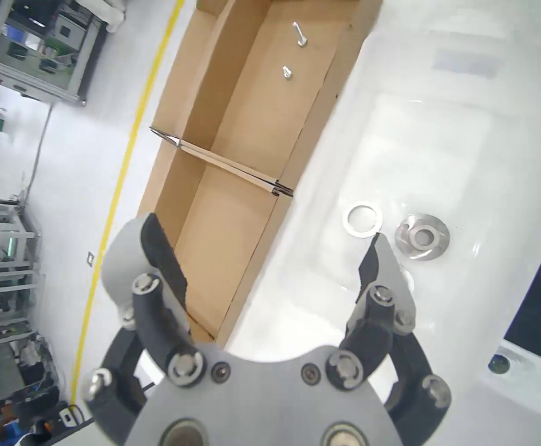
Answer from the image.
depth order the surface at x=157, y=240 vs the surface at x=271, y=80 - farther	surface at x=271, y=80
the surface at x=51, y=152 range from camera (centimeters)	258.7
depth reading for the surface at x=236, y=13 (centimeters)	34.2
